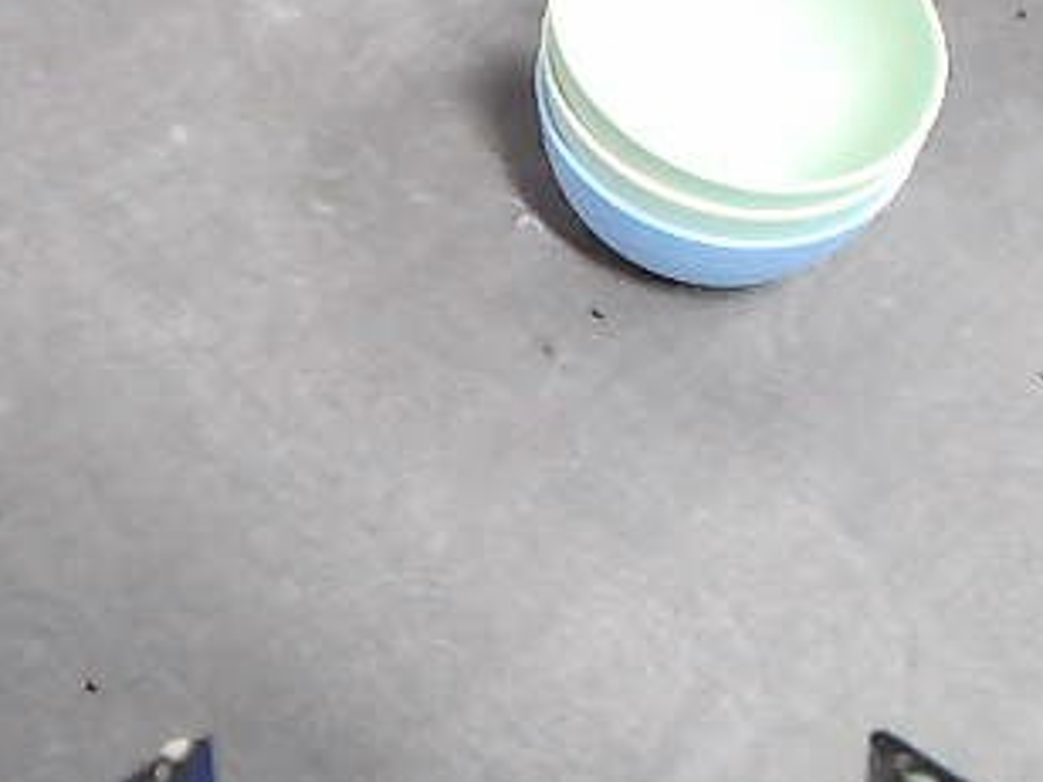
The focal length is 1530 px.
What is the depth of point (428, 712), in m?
0.472
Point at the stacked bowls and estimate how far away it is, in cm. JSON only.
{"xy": [746, 79], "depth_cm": 57.0}
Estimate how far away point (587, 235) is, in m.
0.574
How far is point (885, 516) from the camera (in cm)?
52.8
